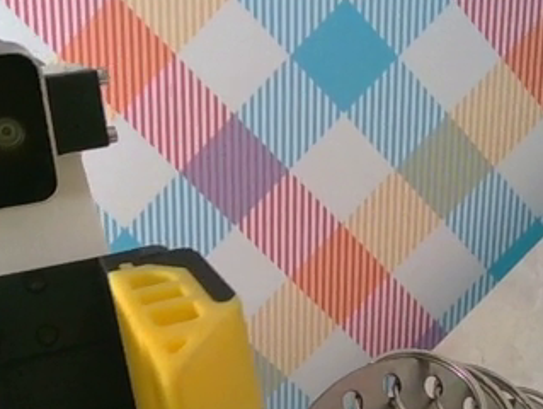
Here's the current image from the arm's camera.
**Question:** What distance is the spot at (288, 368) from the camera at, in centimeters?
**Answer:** Depth: 79 centimeters.

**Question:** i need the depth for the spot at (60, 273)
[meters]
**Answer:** 0.19 meters, roughly.

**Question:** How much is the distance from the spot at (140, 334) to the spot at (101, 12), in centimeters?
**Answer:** The distance is about 64 centimeters.

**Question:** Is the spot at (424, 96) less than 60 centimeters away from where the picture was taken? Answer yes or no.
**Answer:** no

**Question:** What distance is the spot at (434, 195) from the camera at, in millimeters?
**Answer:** Roughly 800 millimeters from the viewpoint.

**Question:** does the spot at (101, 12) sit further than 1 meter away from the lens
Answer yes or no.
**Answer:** no

